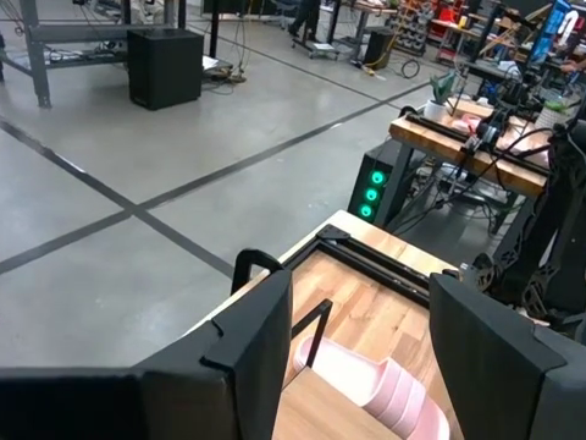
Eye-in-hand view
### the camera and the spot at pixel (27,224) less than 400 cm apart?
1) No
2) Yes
2

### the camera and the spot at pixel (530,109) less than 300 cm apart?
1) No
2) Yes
2

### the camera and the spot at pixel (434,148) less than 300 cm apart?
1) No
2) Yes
2

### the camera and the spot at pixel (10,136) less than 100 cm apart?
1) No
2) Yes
1

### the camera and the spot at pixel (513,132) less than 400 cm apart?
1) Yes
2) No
1

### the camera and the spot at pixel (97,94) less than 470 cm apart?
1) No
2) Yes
2

